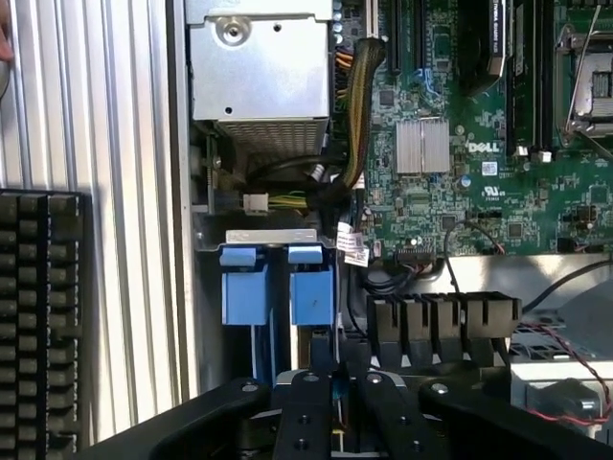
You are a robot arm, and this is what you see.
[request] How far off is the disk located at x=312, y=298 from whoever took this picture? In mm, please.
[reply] 187
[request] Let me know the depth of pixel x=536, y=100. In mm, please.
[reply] 294
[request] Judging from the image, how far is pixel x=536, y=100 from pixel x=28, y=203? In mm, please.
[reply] 417
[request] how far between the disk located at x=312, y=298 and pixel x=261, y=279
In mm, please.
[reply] 27
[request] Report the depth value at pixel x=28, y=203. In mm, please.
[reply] 305
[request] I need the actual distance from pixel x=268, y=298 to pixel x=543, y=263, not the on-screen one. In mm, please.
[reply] 273
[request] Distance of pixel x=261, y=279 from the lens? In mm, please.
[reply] 186
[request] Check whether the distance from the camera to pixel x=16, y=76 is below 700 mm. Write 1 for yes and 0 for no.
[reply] 1
